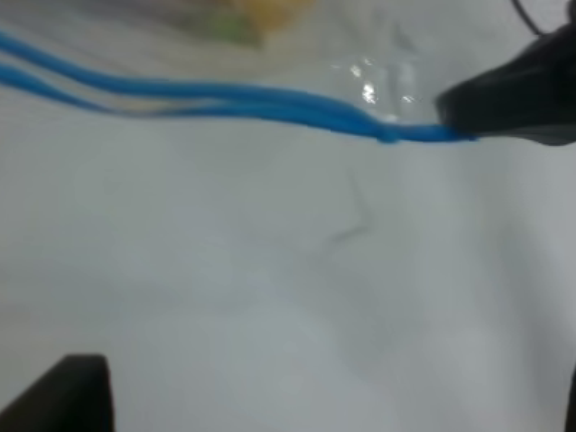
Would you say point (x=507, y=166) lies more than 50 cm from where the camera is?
Yes.

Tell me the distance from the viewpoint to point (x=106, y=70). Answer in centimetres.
Roughly 43.8 cm.

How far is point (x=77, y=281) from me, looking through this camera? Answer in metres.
It's roughly 0.397 m from the lens.

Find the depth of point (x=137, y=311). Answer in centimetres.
Maybe 40.9 cm.

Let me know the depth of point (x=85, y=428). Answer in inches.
I'd say 4.4 in.

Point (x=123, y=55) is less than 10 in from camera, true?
No.

